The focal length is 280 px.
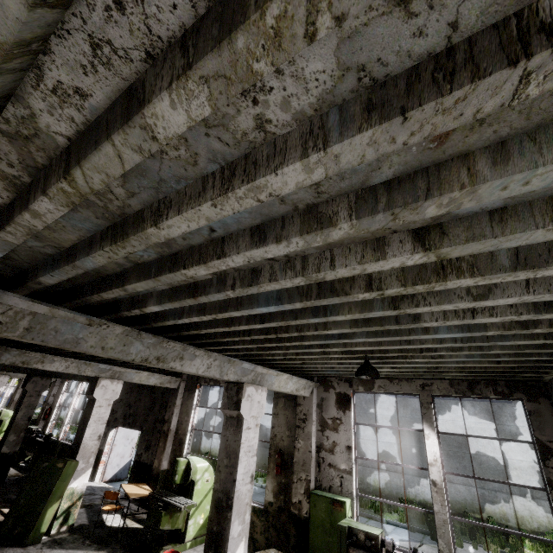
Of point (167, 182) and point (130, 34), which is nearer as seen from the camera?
point (130, 34)

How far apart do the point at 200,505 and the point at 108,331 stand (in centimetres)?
714

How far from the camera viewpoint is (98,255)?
230cm

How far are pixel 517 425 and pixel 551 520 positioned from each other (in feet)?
11.0

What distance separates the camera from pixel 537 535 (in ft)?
36.4

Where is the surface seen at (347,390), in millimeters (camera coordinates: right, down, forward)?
(2007, 3199, 7785)

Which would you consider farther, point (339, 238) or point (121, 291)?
point (121, 291)

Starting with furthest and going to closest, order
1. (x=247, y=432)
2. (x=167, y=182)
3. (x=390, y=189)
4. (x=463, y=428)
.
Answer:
(x=463, y=428) > (x=247, y=432) > (x=167, y=182) > (x=390, y=189)

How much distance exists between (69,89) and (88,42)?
0.89ft

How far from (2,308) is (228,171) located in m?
3.09

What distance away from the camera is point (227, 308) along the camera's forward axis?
3.40 metres

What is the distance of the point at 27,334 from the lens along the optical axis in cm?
308

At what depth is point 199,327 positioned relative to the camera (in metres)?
4.36

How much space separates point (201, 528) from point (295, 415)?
3.99 m

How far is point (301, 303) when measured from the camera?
2893 mm

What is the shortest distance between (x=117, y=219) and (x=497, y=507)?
18.0 meters

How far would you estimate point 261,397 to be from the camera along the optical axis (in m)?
6.04

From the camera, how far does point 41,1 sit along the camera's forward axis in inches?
33.4

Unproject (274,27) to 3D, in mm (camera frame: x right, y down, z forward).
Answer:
(-6, -749, 831)

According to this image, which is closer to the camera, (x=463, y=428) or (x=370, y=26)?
(x=370, y=26)

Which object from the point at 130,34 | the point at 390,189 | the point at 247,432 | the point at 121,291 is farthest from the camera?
the point at 247,432

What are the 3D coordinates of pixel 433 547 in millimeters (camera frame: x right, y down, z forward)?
(5198, 8978, 9164)

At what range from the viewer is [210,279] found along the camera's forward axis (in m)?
2.92
